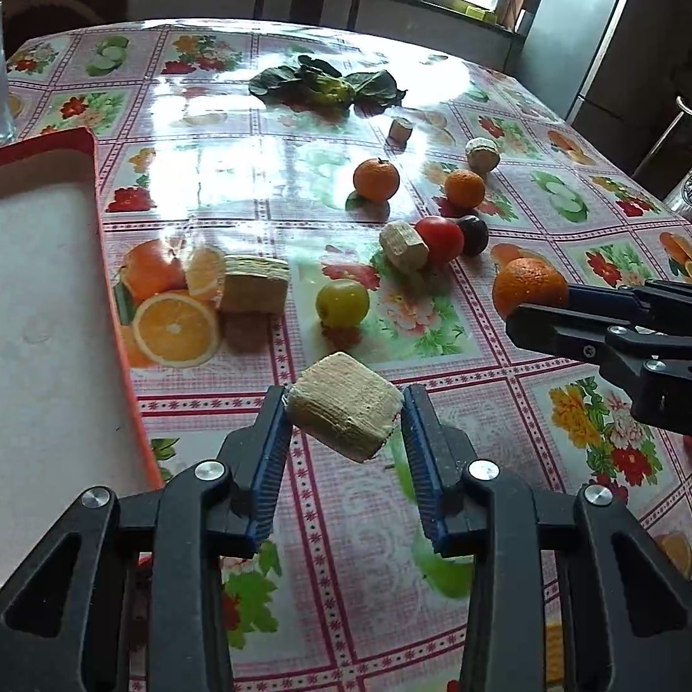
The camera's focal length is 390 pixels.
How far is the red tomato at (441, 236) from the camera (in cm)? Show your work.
Actual span ≈ 3.1 cm
Endpoints: (432, 216), (452, 259)
Span in pixels = √((452 - 432)² + (259 - 216)²) = 47 px
Depth = focal length × actual span / span in pixels = 390 × 3.1 / 47 = 25.7 cm
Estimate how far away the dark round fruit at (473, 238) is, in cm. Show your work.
Actual span ≈ 2.8 cm
Endpoints: (468, 215), (478, 254)
Span in pixels = √((478 - 468)² + (254 - 215)²) = 40 px
Depth = focal length × actual span / span in pixels = 390 × 2.8 / 40 = 27.3 cm
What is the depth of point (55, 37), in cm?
33.2
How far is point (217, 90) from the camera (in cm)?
36.5
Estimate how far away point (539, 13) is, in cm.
130.8
